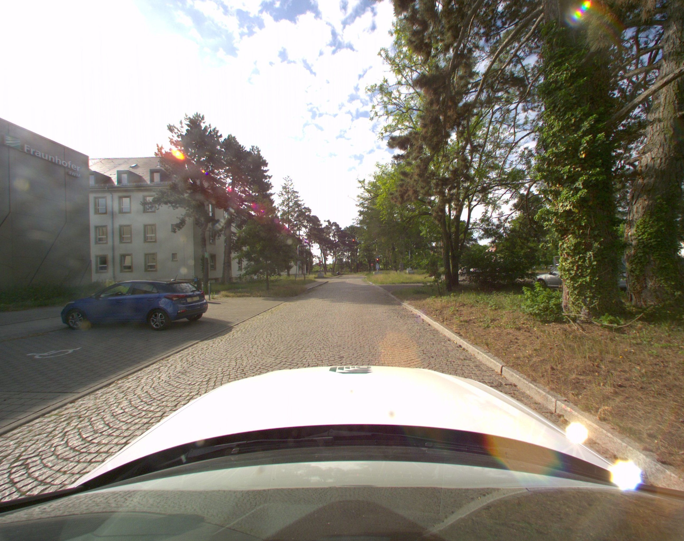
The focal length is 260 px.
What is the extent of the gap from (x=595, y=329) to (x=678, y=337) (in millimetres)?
852

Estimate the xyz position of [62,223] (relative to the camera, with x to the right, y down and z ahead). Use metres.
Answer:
(-18.57, -2.93, 16.69)

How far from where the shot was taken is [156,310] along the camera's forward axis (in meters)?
7.78

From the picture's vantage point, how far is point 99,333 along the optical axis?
7268mm

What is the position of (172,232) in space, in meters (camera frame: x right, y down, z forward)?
(-18.83, -3.94, 27.64)

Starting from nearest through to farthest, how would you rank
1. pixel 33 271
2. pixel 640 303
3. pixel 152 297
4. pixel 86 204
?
pixel 640 303
pixel 152 297
pixel 33 271
pixel 86 204

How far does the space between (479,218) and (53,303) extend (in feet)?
76.1

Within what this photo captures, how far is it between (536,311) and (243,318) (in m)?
8.84

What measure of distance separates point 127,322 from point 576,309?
11320 millimetres

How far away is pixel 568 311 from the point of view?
5025mm

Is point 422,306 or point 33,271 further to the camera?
point 33,271

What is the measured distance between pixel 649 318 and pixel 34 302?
71.7 ft

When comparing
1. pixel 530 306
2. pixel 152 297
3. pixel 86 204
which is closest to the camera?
pixel 530 306

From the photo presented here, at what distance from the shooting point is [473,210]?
15.3m

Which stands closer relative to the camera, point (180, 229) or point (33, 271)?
point (33, 271)

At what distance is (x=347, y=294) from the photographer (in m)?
16.1

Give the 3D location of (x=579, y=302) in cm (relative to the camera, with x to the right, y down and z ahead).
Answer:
(436, 62, 480)

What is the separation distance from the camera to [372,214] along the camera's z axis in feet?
48.9

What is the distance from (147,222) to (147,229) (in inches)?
66.8

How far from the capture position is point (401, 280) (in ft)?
89.5

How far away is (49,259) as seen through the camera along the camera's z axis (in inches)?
628

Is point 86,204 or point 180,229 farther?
point 180,229

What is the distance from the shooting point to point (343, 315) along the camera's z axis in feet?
28.6
